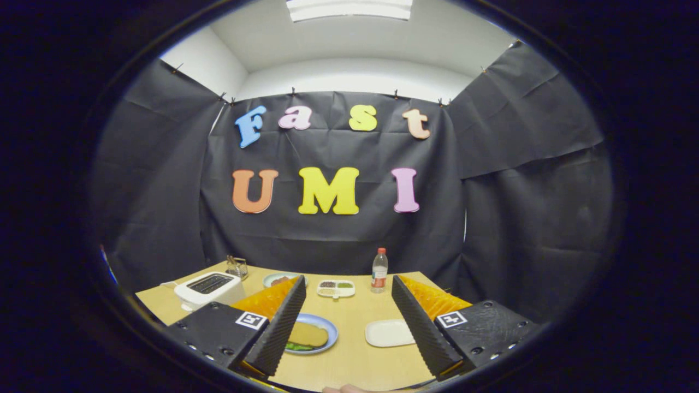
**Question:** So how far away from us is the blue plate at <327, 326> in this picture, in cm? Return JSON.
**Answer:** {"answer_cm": 36.8}

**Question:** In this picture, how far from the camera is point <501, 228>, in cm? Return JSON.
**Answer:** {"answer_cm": 67.5}

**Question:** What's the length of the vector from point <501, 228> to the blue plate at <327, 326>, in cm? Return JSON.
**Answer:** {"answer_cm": 94.5}

